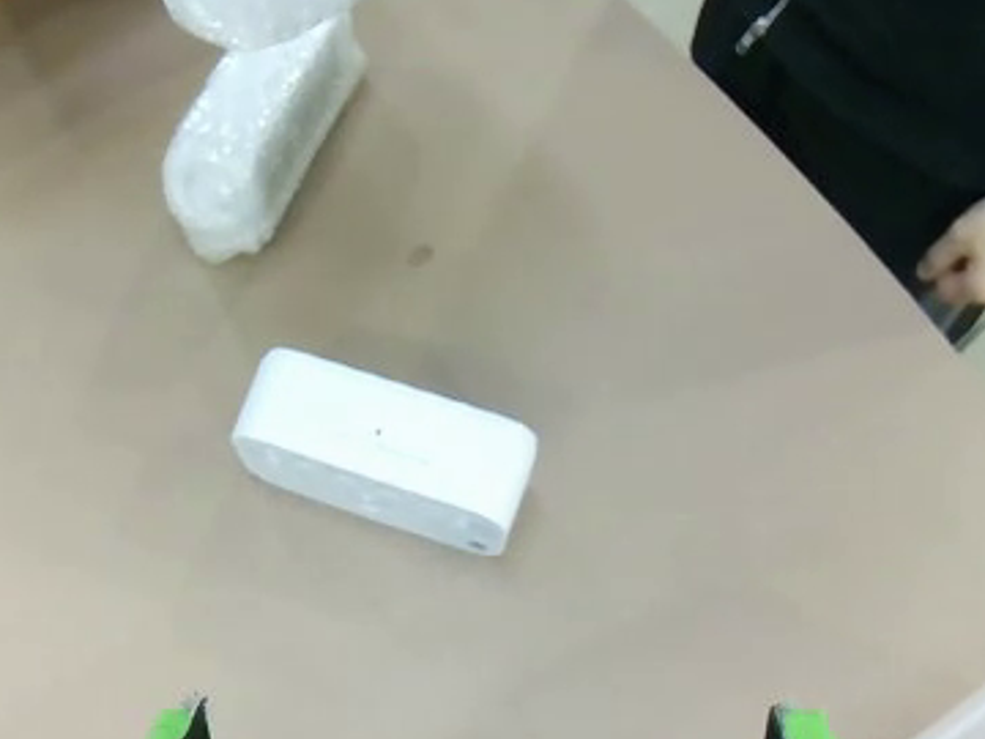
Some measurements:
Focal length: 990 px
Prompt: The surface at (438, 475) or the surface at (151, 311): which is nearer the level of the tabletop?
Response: The surface at (151, 311)

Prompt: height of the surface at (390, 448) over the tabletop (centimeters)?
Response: Around 7.1 cm

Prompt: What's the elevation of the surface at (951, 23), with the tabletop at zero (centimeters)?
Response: Around 9.6 cm

